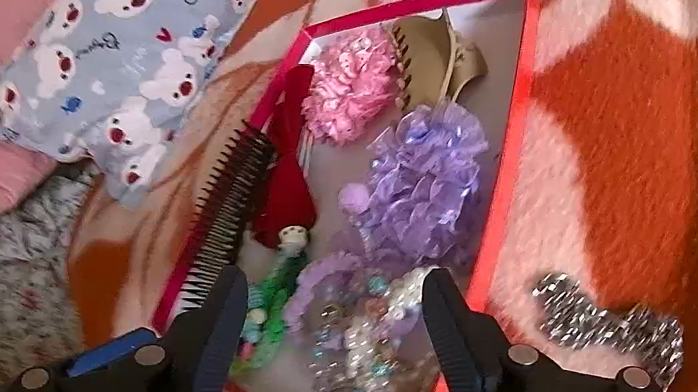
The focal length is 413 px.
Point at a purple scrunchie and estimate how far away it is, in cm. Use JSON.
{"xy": [428, 179], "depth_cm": 19.3}
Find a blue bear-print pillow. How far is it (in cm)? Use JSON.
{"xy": [146, 25], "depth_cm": 44.8}
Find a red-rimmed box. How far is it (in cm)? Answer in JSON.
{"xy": [515, 112], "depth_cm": 18.2}
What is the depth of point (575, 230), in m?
0.17
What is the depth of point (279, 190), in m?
0.26
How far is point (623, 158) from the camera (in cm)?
16.5
